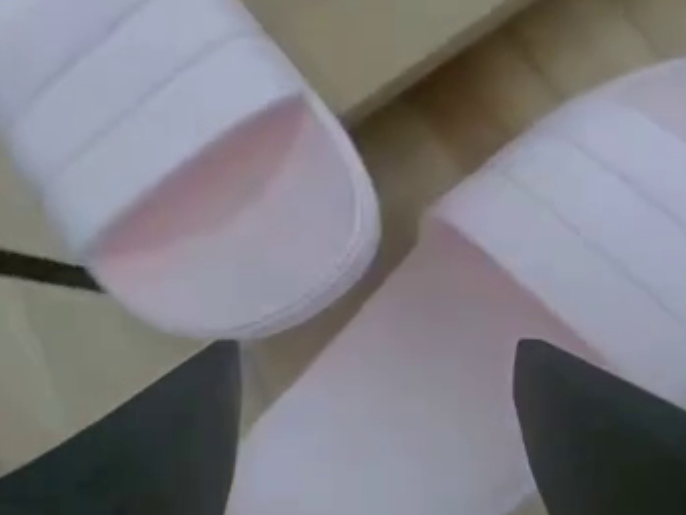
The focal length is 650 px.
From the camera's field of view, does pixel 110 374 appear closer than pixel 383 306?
No

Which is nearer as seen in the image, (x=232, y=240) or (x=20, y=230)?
(x=232, y=240)

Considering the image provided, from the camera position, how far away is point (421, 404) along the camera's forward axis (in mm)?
222

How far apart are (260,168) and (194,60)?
0.04m

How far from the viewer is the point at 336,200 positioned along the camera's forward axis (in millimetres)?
199

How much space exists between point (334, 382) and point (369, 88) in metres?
0.11

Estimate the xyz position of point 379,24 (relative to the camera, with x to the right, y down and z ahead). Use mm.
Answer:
(13, -84, 233)

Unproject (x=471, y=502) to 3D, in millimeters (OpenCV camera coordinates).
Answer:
(42, 80, 213)

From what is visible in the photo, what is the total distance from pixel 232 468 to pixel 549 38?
22.3 cm

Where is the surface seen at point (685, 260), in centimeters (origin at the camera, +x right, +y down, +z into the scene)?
(9.4, 0.1, 18.0)

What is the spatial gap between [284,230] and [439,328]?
0.229 ft

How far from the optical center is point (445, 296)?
22.6cm

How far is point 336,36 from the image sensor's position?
237 mm

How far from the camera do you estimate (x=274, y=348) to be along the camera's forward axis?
0.27 meters

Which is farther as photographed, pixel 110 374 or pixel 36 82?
pixel 110 374

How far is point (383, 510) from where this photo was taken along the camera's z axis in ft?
0.72

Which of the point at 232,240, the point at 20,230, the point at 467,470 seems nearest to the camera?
the point at 232,240

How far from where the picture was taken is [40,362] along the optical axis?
0.30m

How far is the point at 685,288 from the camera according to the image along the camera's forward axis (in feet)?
0.58

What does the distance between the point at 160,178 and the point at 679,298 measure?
150 millimetres

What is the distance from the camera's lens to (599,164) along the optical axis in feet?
0.64

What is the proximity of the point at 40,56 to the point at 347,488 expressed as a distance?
172 millimetres

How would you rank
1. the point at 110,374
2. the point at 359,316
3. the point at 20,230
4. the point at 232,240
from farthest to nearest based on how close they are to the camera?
the point at 20,230 > the point at 110,374 > the point at 359,316 > the point at 232,240
